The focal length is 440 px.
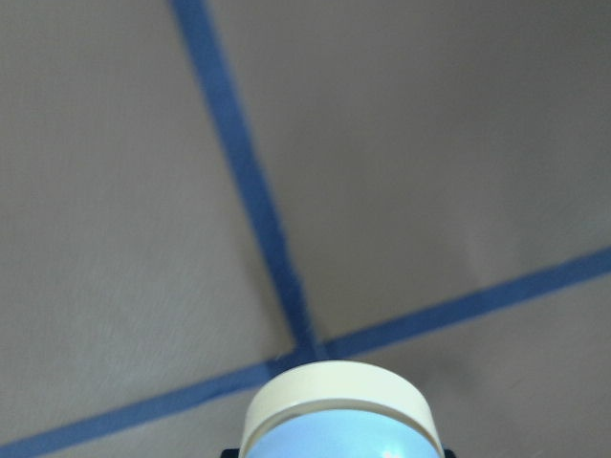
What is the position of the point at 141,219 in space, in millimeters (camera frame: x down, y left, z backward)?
(-4, 64, -172)

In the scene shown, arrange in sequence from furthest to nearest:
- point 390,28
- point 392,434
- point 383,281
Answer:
point 383,281, point 390,28, point 392,434

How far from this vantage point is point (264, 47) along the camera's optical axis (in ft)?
0.513

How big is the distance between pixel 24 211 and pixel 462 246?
0.170m

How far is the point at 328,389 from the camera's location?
0.126 meters

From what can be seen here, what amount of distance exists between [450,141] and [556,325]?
85 mm

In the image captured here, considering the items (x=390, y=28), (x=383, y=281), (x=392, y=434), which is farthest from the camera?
(x=383, y=281)

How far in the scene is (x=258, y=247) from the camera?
0.569 feet

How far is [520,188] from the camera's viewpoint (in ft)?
0.548

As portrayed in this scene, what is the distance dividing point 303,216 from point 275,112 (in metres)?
0.040

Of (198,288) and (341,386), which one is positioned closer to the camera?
(341,386)

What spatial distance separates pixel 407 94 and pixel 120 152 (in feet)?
0.355

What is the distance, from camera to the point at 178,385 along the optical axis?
0.188 metres

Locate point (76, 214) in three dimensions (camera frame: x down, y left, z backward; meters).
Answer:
(-0.006, 0.089, -0.173)

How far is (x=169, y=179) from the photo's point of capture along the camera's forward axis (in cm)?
16.8

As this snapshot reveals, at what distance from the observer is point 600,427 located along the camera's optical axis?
0.187 m

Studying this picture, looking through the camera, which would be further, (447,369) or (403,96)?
(447,369)

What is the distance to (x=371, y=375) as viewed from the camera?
0.132 metres

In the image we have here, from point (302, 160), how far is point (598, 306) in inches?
5.09

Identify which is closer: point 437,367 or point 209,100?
point 209,100

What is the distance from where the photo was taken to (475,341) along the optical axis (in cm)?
17.9

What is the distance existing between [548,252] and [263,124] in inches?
4.70

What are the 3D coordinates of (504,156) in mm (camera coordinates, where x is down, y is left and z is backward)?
(-27, -74, -165)
